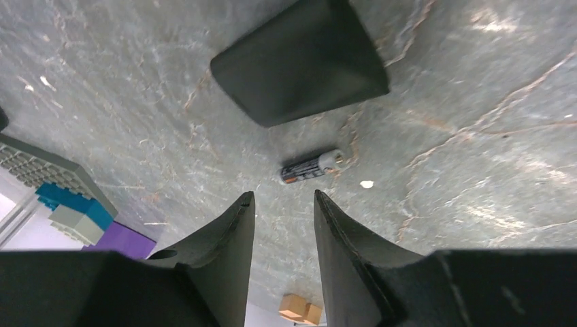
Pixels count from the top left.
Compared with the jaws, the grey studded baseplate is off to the left.
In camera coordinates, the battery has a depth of 0.140 meters.
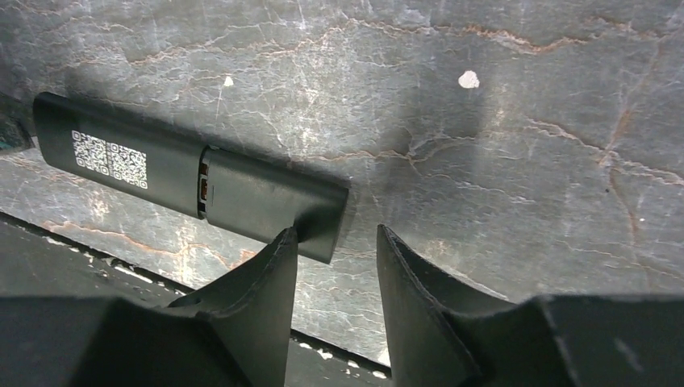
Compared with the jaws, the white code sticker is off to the left.
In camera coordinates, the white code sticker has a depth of 0.164 meters.
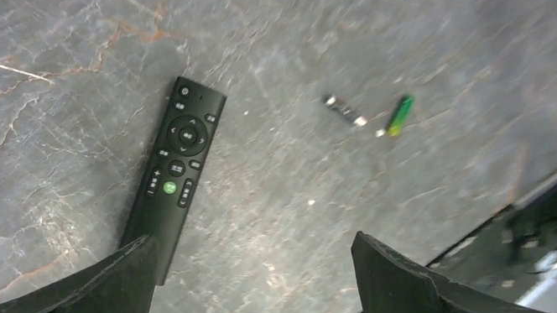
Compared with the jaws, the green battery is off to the right.
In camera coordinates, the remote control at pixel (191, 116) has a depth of 0.263 meters.
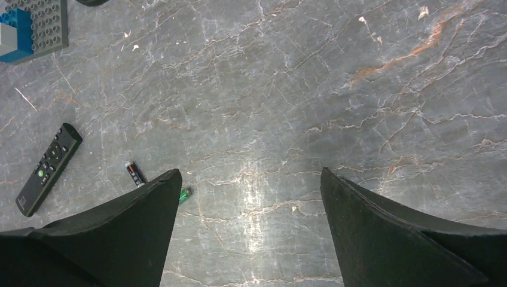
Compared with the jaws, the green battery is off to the left.
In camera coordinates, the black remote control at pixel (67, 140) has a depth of 0.350 meters.
